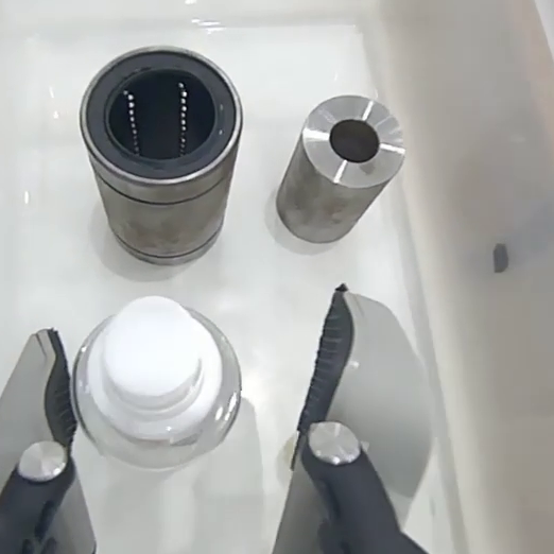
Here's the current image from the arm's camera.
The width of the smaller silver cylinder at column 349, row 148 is 0.035 meters.
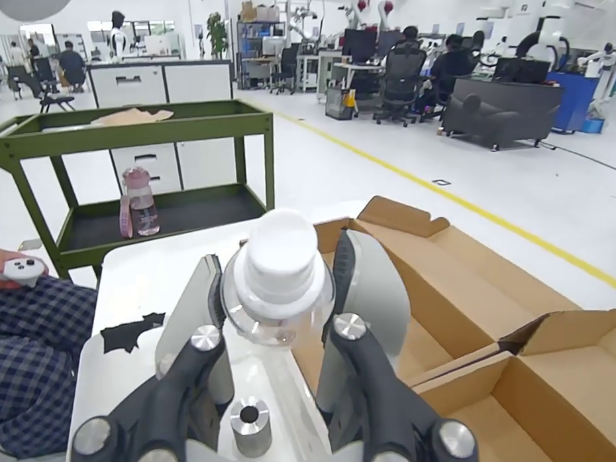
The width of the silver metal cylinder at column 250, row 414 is 0.036 meters.
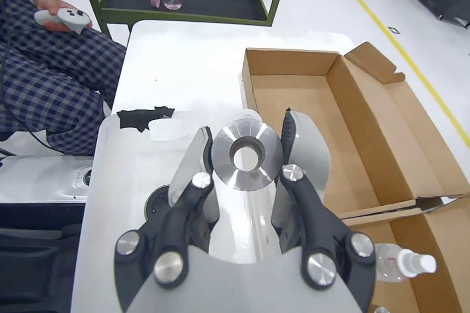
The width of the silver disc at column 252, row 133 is 0.038 meters.
